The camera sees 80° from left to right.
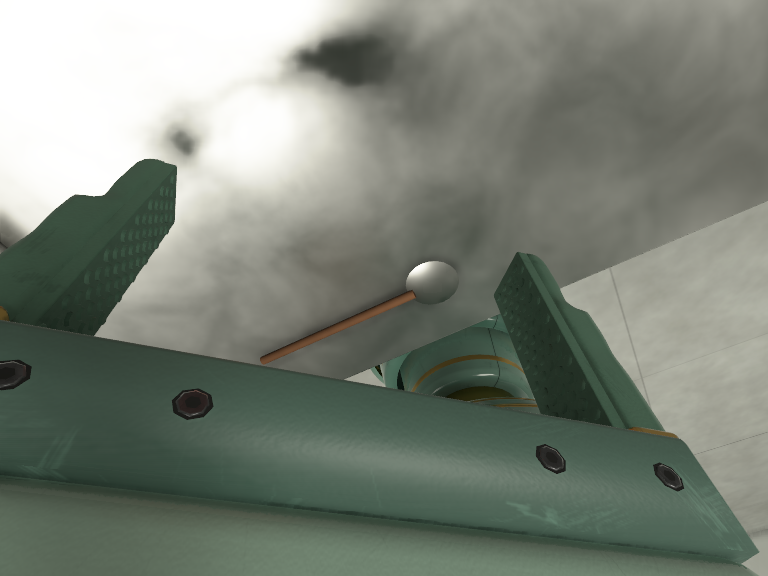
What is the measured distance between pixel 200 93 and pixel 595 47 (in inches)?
7.58

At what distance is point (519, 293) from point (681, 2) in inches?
6.87

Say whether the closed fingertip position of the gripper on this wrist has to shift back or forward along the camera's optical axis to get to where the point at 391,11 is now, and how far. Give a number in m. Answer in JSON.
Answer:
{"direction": "forward", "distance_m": 0.056}

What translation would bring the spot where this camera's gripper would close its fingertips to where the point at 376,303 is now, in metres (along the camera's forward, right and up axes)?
(0.152, 0.005, -0.027)

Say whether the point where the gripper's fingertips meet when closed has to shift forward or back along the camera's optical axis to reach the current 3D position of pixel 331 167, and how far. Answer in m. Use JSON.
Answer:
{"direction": "forward", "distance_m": 0.096}

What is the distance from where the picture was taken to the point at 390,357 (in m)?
0.332

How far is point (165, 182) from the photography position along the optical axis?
12.7 centimetres

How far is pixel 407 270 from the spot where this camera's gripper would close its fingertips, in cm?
14.0

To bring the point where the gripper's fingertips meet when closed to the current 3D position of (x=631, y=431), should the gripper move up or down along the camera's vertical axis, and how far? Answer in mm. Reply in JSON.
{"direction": "down", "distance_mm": 41}

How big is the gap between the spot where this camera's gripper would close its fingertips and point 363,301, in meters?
0.152

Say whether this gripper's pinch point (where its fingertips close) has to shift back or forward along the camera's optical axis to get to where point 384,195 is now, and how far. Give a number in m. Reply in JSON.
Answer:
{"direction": "forward", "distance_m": 0.107}

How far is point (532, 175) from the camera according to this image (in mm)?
256

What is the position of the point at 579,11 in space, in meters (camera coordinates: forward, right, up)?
(0.211, 0.090, 0.127)

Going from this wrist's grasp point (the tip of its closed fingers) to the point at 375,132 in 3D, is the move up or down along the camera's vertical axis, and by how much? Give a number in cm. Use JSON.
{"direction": "up", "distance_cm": 6.4}

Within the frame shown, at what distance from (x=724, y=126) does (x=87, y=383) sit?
306 millimetres

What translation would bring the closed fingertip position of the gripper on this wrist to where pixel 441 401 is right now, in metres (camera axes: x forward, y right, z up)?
(-0.082, 0.019, -0.034)

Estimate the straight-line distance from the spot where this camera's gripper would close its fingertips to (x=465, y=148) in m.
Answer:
0.123

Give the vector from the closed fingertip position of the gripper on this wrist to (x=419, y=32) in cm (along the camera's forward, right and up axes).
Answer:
(6.1, 2.7, 10.2)

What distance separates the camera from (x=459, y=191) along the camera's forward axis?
0.852 ft

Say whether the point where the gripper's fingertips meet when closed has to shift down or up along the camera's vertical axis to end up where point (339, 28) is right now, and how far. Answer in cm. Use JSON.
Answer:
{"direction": "up", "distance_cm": 10.2}
